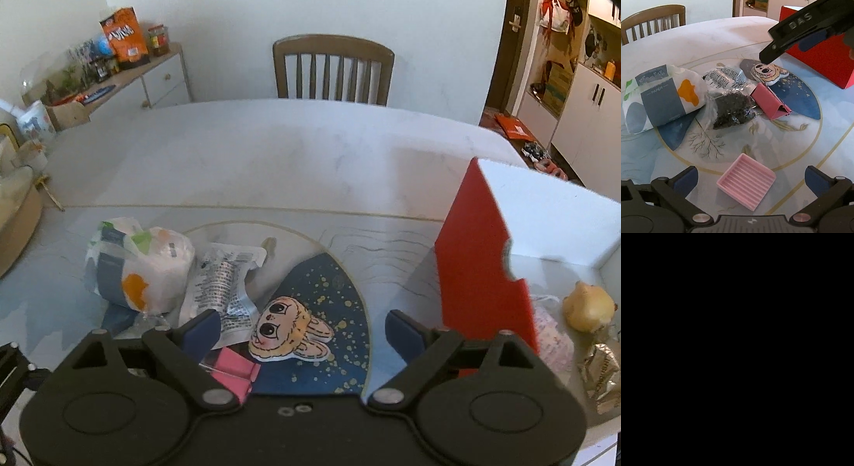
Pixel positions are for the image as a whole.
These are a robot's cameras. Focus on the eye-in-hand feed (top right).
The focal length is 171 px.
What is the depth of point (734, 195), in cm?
14.4
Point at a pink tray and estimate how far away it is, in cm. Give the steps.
Pixel: (746, 187)
Endpoints: (728, 168), (765, 194)
Apparent size = sqrt((765 - 728)^2 + (194 - 168)^2) = 45 px
Real size ≈ 4.4 cm
Distance from the camera = focal length * real size / apparent size = 171 * 4.4 / 45 = 16.7 cm
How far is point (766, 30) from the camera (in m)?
0.491
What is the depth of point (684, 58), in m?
0.323
